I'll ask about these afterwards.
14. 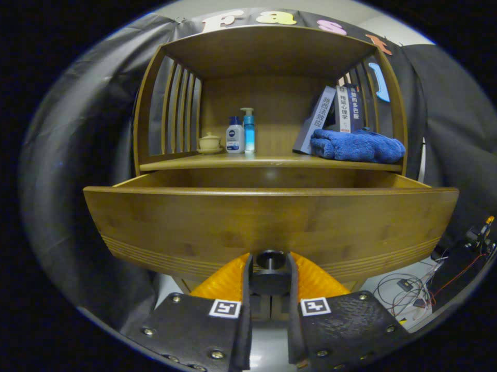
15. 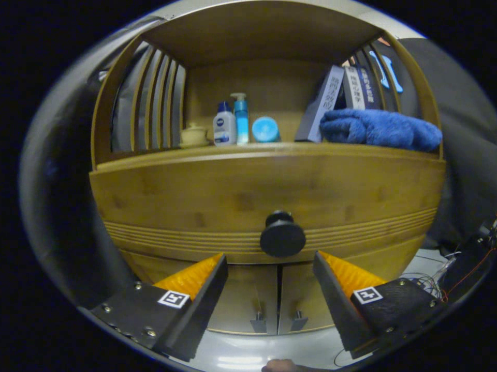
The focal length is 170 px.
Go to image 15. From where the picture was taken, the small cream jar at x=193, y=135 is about 394mm away.
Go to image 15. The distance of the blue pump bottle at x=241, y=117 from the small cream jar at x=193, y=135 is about 132mm.
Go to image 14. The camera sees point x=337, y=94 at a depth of 376mm.
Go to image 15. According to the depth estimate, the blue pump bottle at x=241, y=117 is 409mm from the camera.
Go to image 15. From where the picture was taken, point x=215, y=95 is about 447mm away.
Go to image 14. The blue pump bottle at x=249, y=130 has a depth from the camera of 535mm.
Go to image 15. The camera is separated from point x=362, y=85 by 250mm.
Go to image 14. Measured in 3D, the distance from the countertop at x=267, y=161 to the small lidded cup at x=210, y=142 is 322mm.
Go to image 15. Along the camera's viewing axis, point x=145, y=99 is 294mm out.
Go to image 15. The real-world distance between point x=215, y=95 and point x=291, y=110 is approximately 238mm.
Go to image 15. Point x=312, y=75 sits 395mm from the camera.
